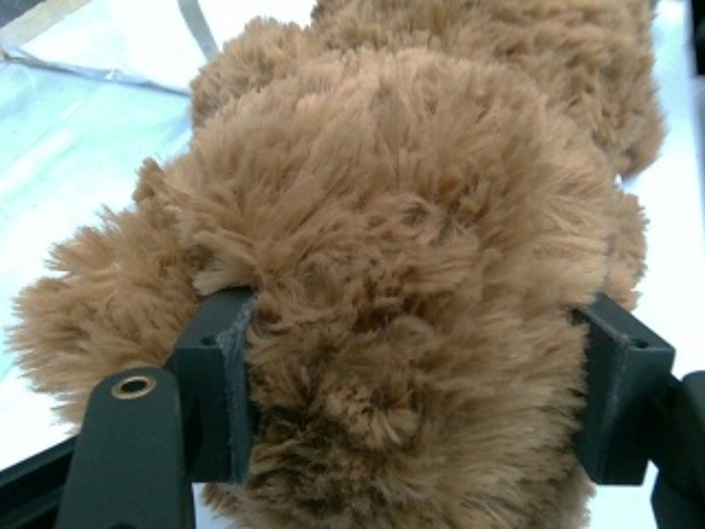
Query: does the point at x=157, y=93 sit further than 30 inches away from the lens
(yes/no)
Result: no
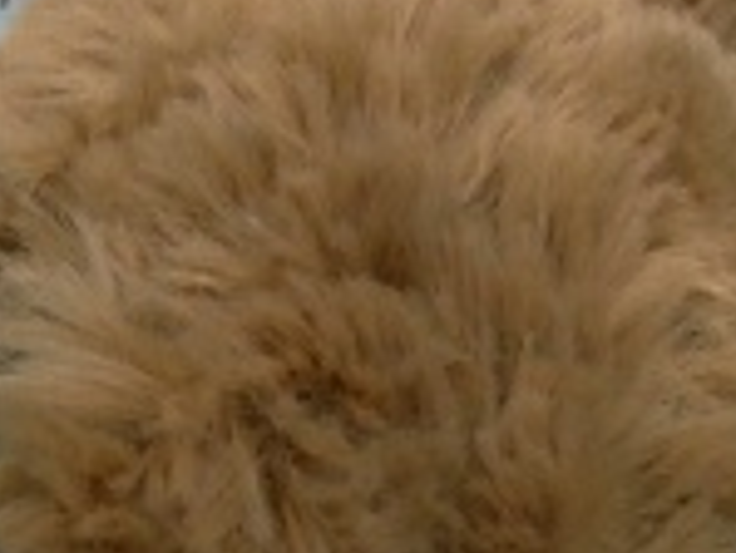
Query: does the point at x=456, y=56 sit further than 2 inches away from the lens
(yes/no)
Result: yes
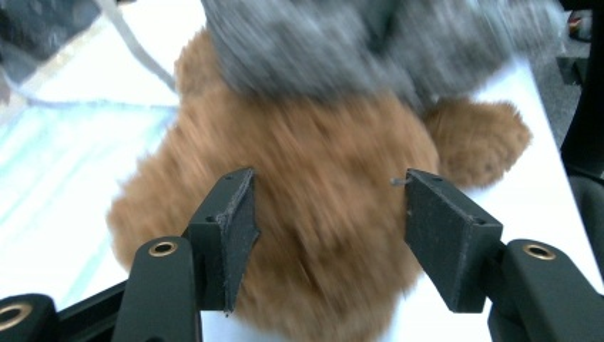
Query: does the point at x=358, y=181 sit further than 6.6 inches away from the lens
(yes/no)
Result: no
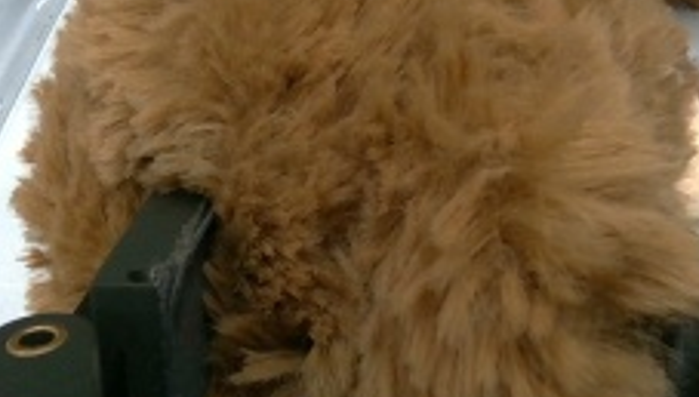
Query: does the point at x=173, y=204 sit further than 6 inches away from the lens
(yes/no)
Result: no
